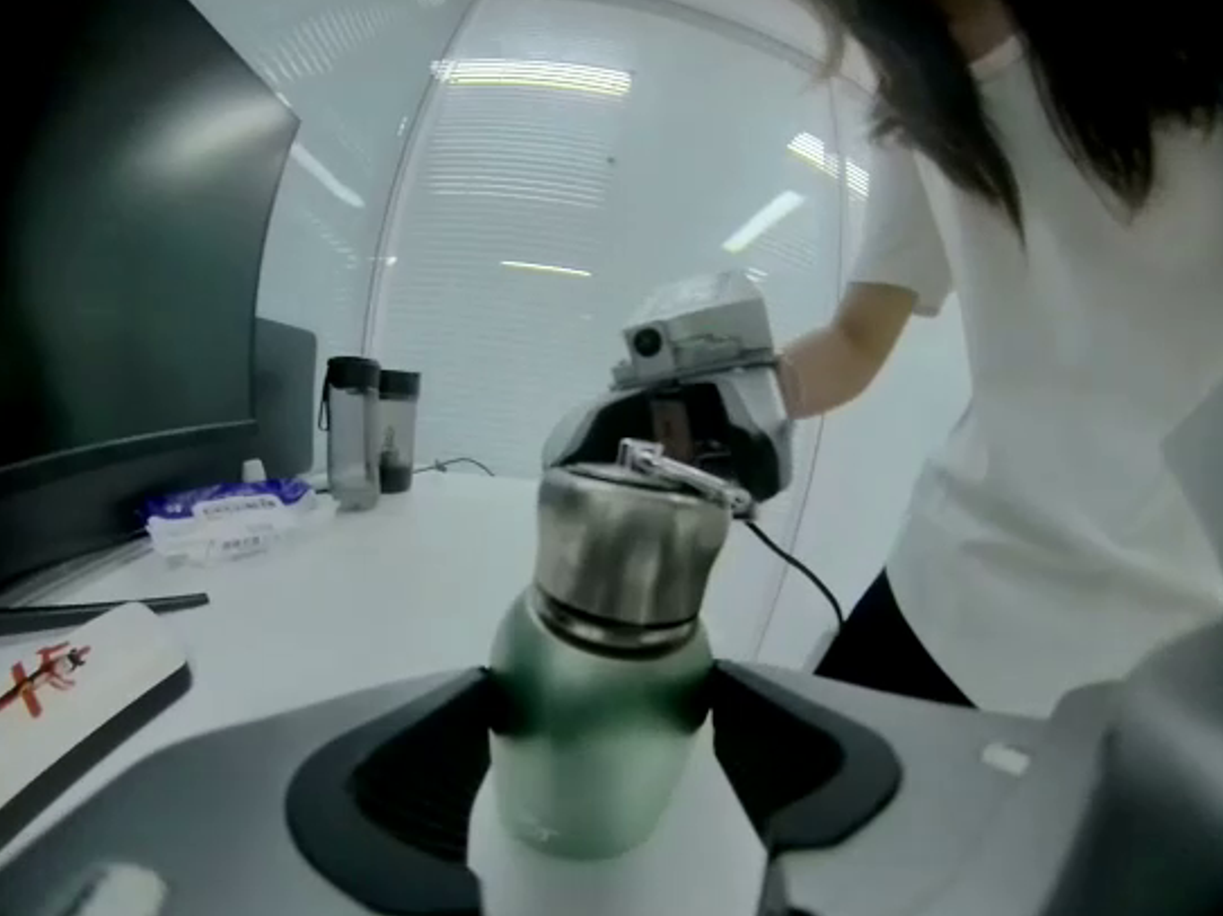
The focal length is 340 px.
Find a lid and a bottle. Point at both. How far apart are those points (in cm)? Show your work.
Lid: at (628, 547), depth ~ 8.9 cm
Bottle: at (599, 655), depth ~ 8.9 cm
Offset across the image ~ 3.1 cm
Depth offset = 8.9 - 8.9 = 0.0 cm
Total distance = sqrt(offset across the image**2 + depth offset**2) = sqrt(3.1**2 + 0.0**2) = 3.1 cm
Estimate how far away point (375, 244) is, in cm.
58.7
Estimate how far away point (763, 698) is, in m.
0.08
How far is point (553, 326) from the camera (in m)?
0.71
